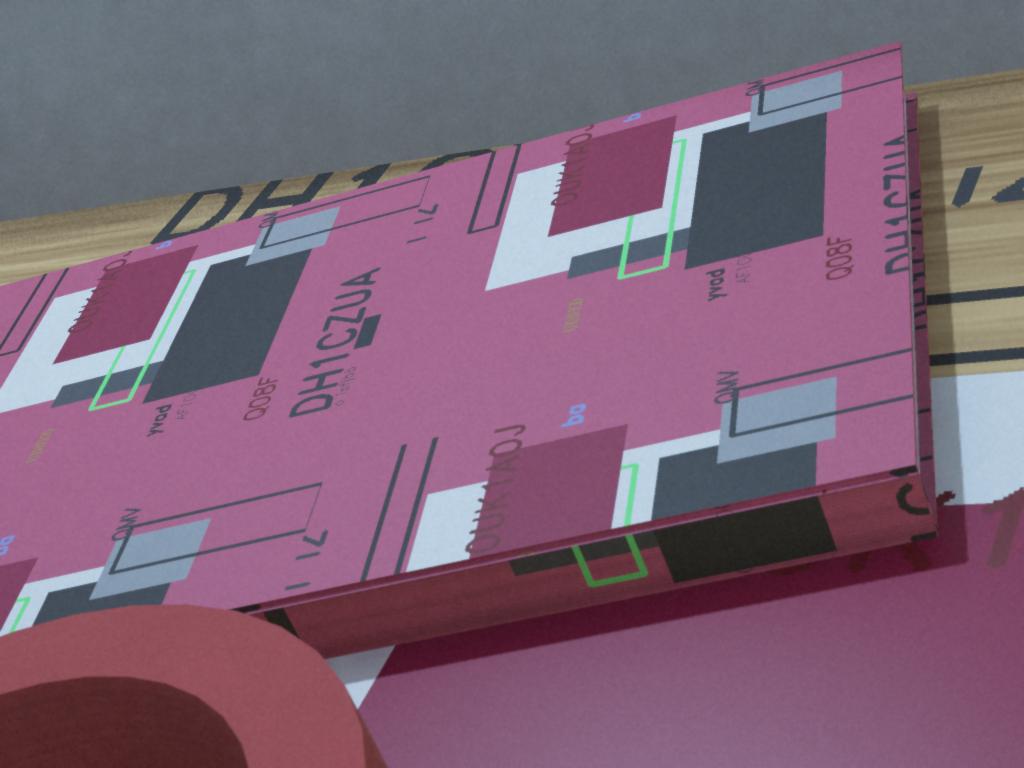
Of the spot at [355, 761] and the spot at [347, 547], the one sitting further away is the spot at [347, 547].
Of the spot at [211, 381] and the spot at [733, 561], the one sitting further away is the spot at [211, 381].
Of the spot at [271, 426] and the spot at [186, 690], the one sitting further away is the spot at [271, 426].
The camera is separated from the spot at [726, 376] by 0.335 m.
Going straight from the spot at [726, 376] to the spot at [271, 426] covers 0.087 m.
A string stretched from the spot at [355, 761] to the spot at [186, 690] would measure 0.032 m.
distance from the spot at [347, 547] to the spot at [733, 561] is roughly 0.062 m
